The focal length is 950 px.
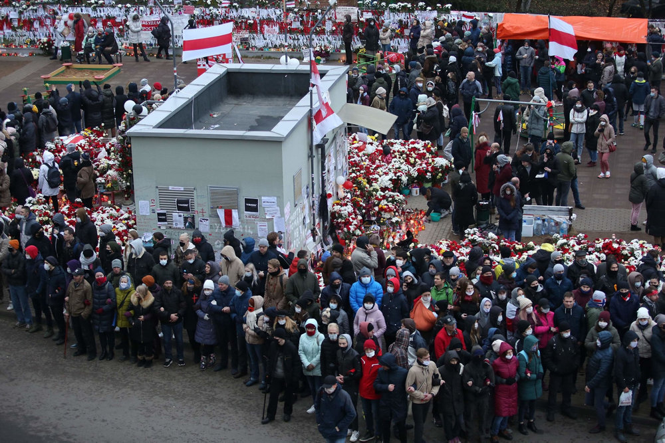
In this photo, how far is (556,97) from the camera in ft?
88.8

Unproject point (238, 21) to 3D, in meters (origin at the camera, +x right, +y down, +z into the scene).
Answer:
(-3.43, -7.30, 34.66)

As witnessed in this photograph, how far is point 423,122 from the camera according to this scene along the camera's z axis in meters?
23.0

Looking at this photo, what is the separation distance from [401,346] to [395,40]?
73.1 ft

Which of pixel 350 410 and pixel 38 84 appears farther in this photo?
pixel 38 84

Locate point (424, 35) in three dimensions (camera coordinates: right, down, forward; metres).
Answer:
(3.02, -6.10, 31.11)

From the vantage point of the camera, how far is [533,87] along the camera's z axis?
28.4 meters

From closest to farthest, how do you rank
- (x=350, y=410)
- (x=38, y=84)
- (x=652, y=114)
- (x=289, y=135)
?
(x=350, y=410), (x=289, y=135), (x=652, y=114), (x=38, y=84)

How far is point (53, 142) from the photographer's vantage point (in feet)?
69.2

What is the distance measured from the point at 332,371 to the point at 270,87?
9.89m

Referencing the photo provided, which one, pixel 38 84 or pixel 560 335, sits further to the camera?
pixel 38 84

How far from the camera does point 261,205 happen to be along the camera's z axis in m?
15.7

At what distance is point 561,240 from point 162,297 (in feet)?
22.5

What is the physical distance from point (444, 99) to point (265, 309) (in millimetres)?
13151

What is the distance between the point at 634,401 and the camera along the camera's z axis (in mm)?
12516

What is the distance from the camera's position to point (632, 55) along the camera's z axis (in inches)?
1046

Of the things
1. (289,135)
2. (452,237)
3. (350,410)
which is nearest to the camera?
(350,410)

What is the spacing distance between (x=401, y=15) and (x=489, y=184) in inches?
615

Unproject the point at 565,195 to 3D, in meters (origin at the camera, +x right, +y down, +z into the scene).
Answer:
(4.68, -0.52, 19.08)

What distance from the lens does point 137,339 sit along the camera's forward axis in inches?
553

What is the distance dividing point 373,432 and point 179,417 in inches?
104

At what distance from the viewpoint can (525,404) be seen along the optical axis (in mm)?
12406

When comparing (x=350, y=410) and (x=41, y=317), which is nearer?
(x=350, y=410)
